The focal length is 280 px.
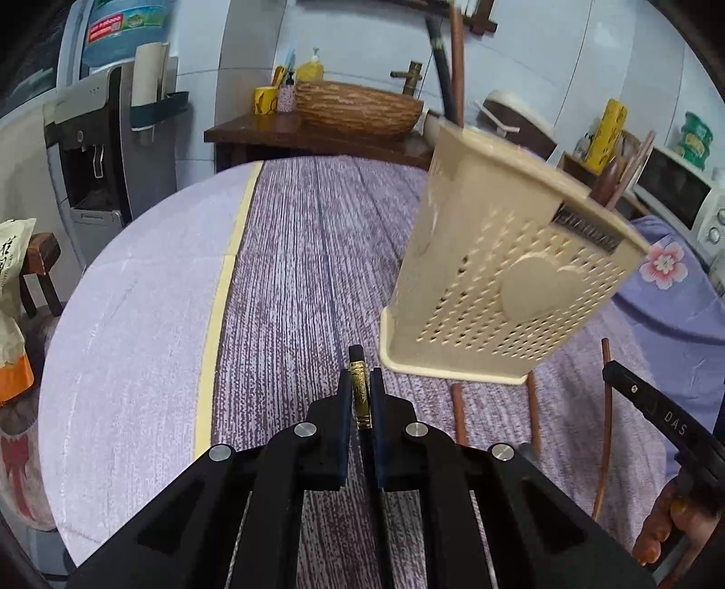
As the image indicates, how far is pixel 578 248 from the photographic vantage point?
105 millimetres

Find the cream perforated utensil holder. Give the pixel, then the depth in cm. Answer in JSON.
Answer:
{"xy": [512, 286], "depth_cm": 12.8}

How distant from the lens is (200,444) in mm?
127

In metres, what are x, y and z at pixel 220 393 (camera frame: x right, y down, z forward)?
(-0.089, 0.056, 0.153)

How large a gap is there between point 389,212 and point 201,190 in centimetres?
25.9

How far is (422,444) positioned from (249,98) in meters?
1.081

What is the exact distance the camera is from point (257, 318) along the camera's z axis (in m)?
0.199

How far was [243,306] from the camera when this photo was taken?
20.4cm

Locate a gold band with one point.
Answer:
(359,399)

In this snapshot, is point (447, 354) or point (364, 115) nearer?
point (447, 354)

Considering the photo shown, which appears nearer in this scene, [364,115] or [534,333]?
[534,333]

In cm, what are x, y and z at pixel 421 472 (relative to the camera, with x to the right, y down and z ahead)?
(1.6, 4.6, 6.5)

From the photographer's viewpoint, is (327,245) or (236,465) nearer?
(236,465)

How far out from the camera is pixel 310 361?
0.610ft

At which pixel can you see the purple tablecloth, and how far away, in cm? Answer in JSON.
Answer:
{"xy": [290, 281], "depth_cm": 23.2}

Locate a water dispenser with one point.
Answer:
[91,150]

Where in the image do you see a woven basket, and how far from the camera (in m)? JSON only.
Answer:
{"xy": [358, 109], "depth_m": 0.564}

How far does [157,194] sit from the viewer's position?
65.1cm

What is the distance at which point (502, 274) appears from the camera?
124 millimetres

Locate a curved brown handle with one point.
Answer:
[608, 422]

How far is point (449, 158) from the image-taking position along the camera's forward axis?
0.107m

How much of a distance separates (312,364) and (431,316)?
0.086 metres

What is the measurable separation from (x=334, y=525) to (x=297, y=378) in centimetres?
9.7
